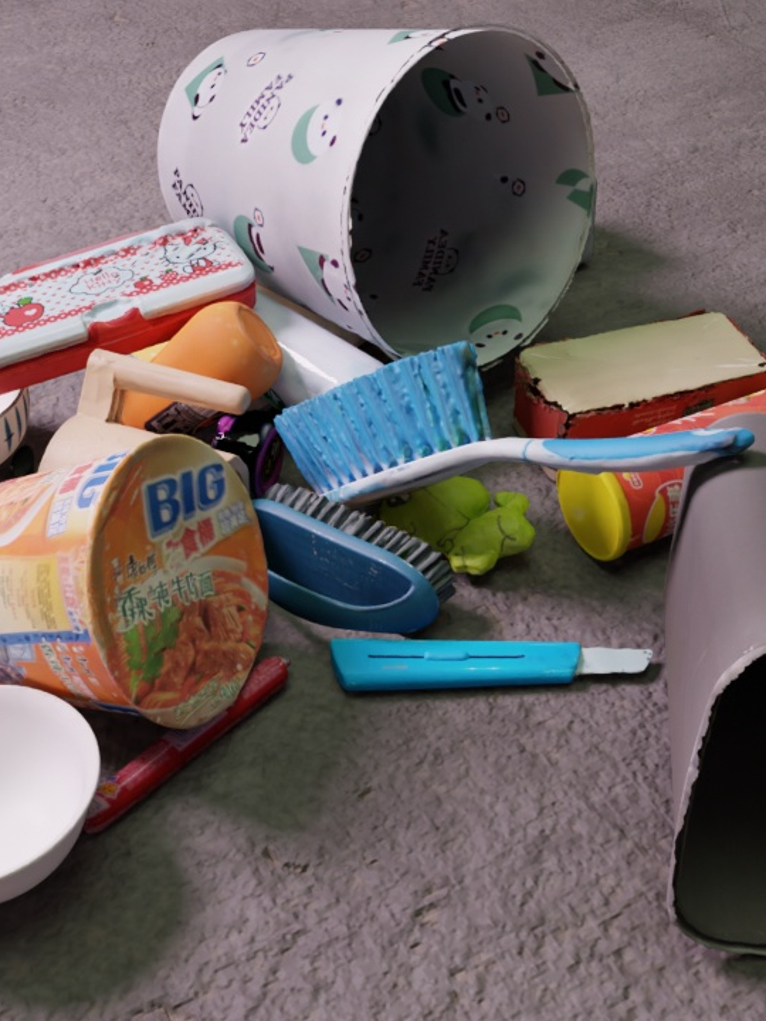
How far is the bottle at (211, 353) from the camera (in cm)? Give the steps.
Opposite edges: (122, 396), (283, 356)
Physical size across the view ≈ 10.8 cm
Size in the image = √((283 − 122)² + (396 − 356)²) = 166 px
Focal length ≈ 1300 px
Distance from the camera = focal length × physical size / size in the image = 1300 × 10.8 / 166 = 84.6 cm
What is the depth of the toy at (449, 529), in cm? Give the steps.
Opposite edges: (384, 501), (528, 549)
Physical size across the view ≈ 9.6 cm
Size in the image = √((528 − 384)² + (549 − 501)²) = 152 px
Distance from the camera = focal length × physical size / size in the image = 1300 × 9.6 / 152 = 82.1 cm
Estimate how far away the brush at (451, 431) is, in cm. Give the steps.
Opposite edges: (306, 479), (751, 431)
Physical size across the view ≈ 25.3 cm
Size in the image = √((751 − 306)² + (479 − 431)²) = 448 px
Distance from the camera = focal length × physical size / size in the image = 1300 × 25.3 / 448 = 73.4 cm
